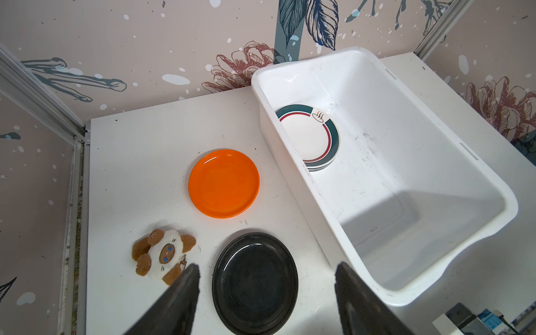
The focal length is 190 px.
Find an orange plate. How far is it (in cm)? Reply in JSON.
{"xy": [223, 183], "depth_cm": 42.0}
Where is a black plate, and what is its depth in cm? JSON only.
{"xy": [255, 282], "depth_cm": 34.2}
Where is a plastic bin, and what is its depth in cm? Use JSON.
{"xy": [391, 174], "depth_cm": 47.2}
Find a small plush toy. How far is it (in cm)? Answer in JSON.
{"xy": [162, 257], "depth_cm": 32.1}
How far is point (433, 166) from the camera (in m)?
0.389
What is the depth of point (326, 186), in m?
0.444
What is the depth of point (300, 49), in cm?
57.4
